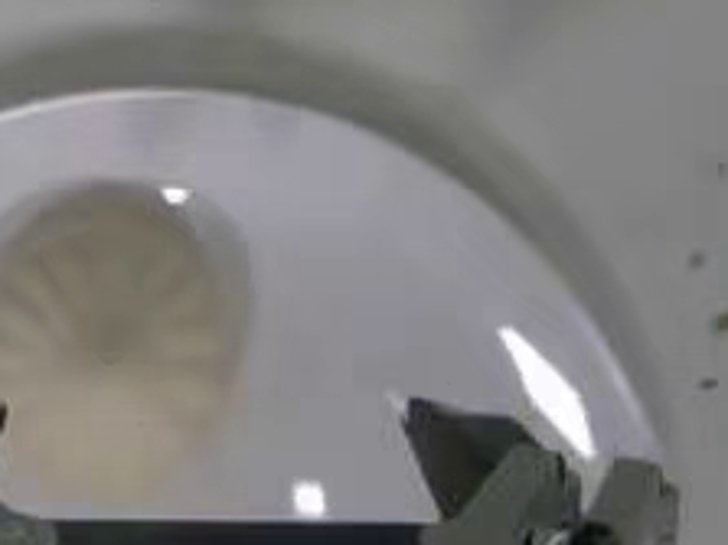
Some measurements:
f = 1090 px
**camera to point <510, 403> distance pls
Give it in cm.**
Approx. 35.3 cm.

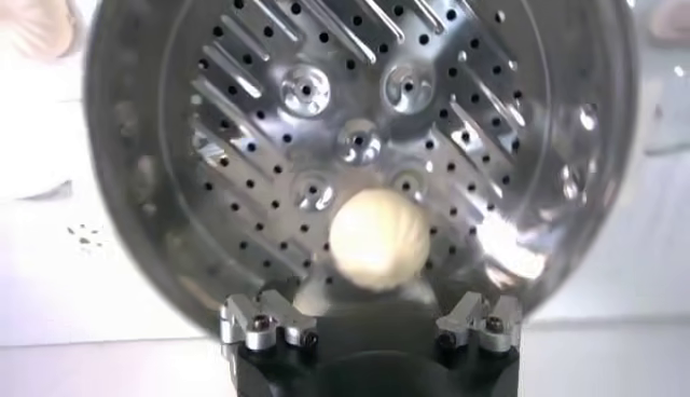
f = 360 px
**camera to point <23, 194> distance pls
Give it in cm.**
Approx. 40.5 cm.

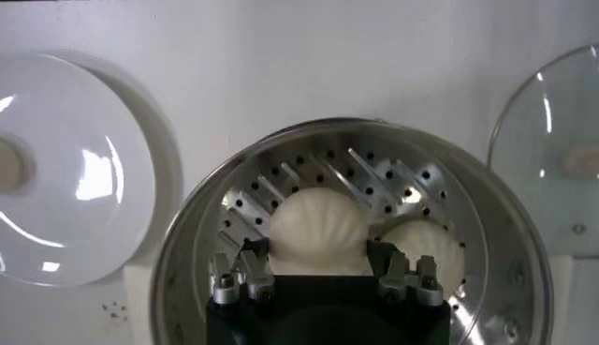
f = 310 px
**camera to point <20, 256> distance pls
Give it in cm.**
Approx. 45.6 cm.

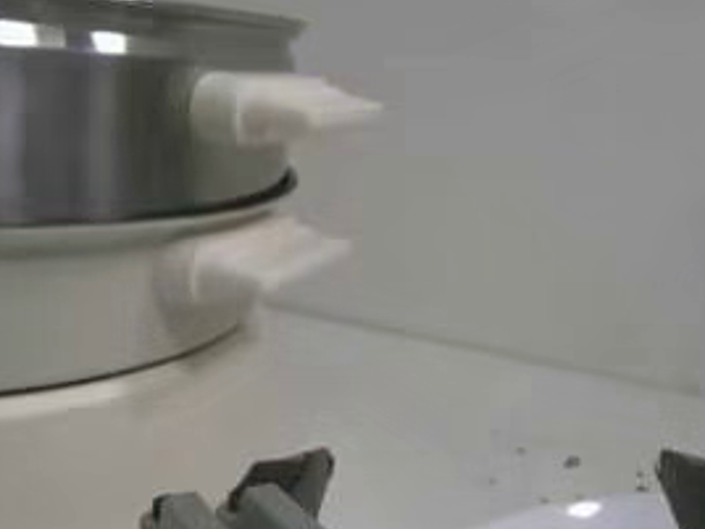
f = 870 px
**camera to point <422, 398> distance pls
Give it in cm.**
Approx. 55.2 cm.

